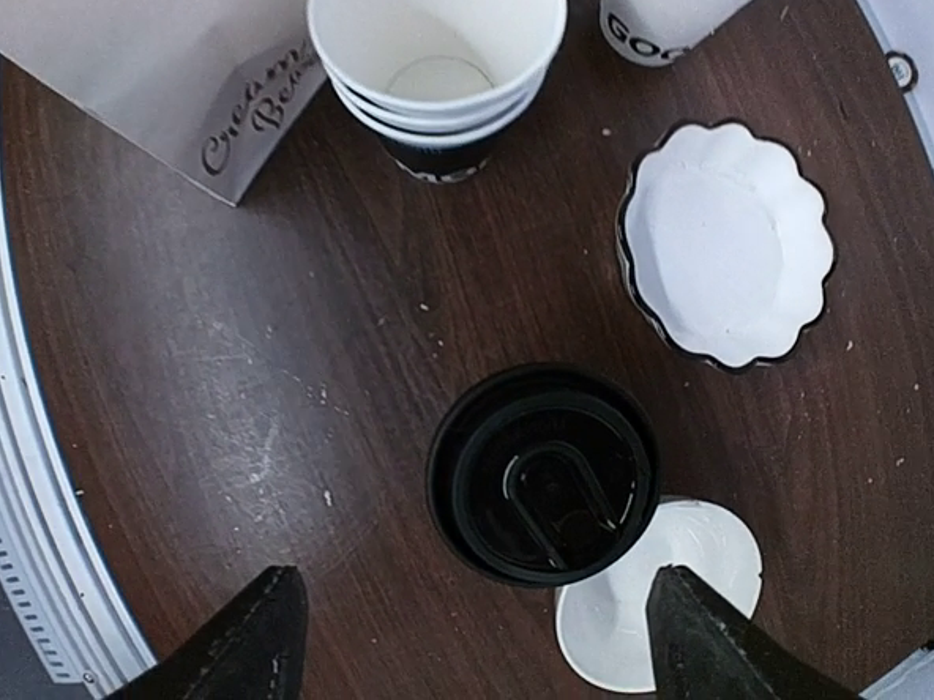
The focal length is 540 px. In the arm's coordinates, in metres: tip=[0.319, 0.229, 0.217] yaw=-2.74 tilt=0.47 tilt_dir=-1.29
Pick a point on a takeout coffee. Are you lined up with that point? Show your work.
Takeout coffee: at (543, 472)
Going straight down, the gripper lands at: (461, 491)
Error right in the picture ≈ 0.028 m
Error up in the picture ≈ 0.005 m
Picture right, in the arm's axes = (cos(yaw), sin(yaw)) = (cos(-2.74), sin(-2.74)) = (-0.920, -0.391)
Picture up, in the arm's axes = (-sin(yaw), cos(yaw)) = (0.391, -0.920)
Move = error right × picture right + error up × picture up = 0.028 × (-0.920, -0.391) + 0.005 × (0.391, -0.920) = (-0.024, -0.016) m
New position = tip + move = (0.319, 0.229) + (-0.024, -0.016) = (0.295, 0.213) m
Length of the move = √((-0.024)² + (-0.016)²) = 0.029 m
Lined up (within 0.02 m)? 0.029 ≥ 0.02, so no
